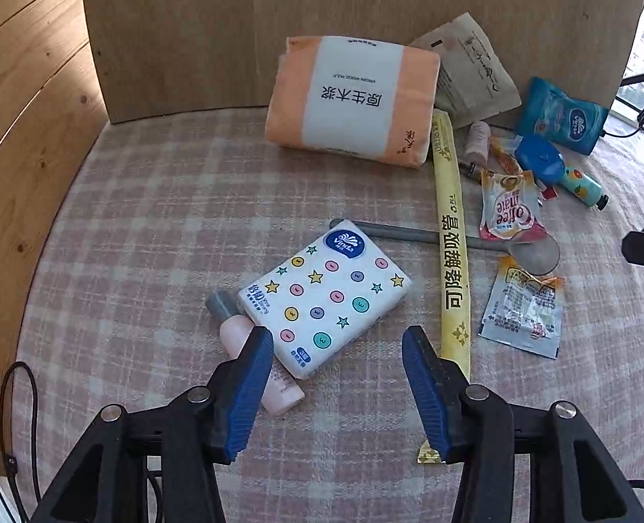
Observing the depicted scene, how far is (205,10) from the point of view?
179 mm

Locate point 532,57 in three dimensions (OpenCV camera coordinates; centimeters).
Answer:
(18.7, -18.3, 18.7)

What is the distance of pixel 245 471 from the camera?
134mm

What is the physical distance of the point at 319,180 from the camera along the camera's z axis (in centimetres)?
21.7

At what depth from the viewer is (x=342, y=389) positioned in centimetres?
15.5

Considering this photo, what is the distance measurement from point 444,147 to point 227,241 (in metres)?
0.167

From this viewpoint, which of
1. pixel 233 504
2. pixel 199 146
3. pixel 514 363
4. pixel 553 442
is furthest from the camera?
pixel 199 146

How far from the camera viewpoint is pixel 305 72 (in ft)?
0.582

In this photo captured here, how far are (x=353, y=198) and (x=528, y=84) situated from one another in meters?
0.209

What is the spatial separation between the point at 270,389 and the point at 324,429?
0.123ft

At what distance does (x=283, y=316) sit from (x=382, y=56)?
0.170 metres

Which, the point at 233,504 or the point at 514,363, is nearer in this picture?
the point at 233,504

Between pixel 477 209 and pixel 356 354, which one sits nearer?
pixel 356 354

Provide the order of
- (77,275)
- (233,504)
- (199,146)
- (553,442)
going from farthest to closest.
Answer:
1. (199,146)
2. (77,275)
3. (233,504)
4. (553,442)

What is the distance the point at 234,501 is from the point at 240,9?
332 mm

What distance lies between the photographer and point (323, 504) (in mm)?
126

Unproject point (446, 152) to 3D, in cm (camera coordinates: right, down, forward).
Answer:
(9.0, -7.9, 20.4)

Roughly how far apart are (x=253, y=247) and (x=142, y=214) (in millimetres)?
96

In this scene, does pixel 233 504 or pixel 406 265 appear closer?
pixel 233 504

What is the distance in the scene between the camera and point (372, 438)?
143mm

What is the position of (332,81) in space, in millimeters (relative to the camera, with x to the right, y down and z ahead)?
(6, -115, 176)

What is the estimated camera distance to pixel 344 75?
174 mm

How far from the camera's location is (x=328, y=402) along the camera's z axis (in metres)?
0.152
